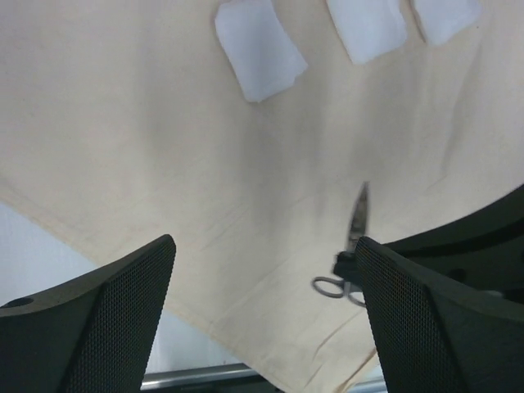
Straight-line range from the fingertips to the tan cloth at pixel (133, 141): 0.167 m.
